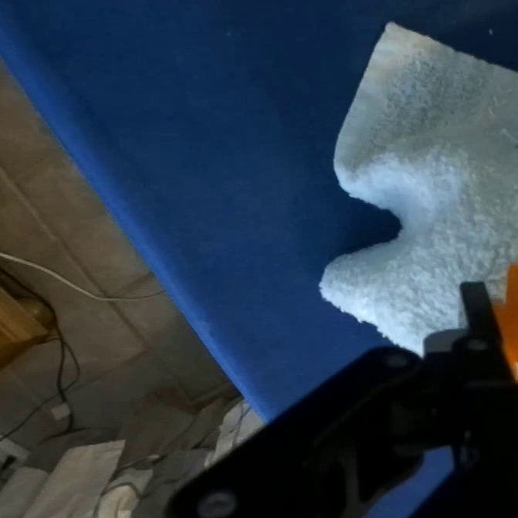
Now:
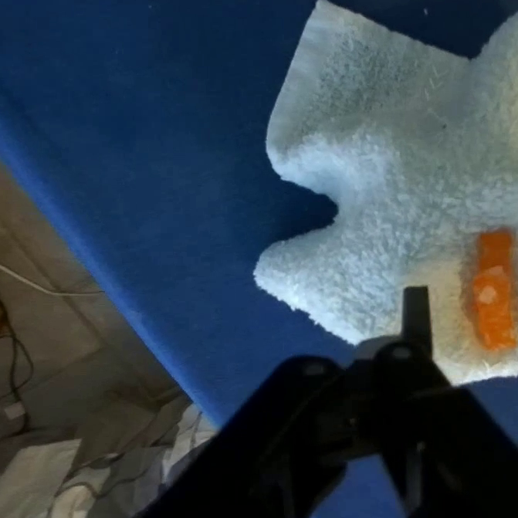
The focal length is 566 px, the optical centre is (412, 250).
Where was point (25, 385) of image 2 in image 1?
[71, 387]
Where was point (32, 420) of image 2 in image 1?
[77, 420]
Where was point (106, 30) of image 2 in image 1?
[186, 55]
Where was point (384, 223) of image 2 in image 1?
[458, 242]
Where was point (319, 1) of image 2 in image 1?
[389, 25]
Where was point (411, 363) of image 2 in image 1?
on the gripper
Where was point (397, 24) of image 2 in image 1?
[463, 45]
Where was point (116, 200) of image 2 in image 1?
[190, 216]
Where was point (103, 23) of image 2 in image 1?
[184, 48]
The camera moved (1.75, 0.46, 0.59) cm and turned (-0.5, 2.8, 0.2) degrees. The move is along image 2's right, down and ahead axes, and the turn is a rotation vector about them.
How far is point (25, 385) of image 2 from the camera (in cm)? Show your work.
Match in image 1: (71, 387)
Lens distortion: small
Corrected for the turn = (71, 387) rotated by (0.5, -2.8, -0.2) degrees = (33, 387)
Disparity in x = 33 - 25 = 8 px, too small to triangulate
Estimated depth ≈ 127.4 cm
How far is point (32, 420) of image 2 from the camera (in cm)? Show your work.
Match in image 1: (77, 420)
Lens distortion: small
Corrected for the turn = (77, 420) rotated by (0.5, -2.8, -0.2) degrees = (40, 421)
Disparity in x = 40 - 32 = 8 px, too small to triangulate
Estimated depth ≈ 130.9 cm
